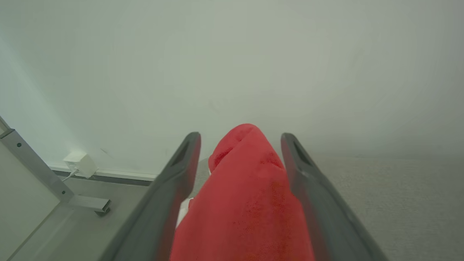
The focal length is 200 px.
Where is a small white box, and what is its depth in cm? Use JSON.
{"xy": [79, 162], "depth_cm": 72.6}
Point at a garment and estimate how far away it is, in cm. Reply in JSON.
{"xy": [241, 234], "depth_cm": 12.8}
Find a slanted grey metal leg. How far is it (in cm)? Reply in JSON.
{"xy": [13, 141], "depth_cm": 54.9}
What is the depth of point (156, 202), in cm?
6.8
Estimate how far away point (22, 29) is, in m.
0.499
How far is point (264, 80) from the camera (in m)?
0.445
